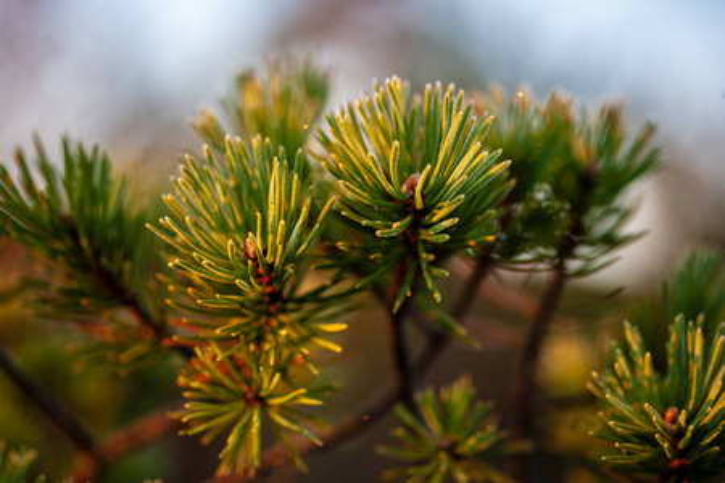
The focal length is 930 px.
estimated width of the pine tree twig @ (401, 335) - 0.006 meters.
the pine sprig @ (413, 179) aperture needed - 0.075 meters.
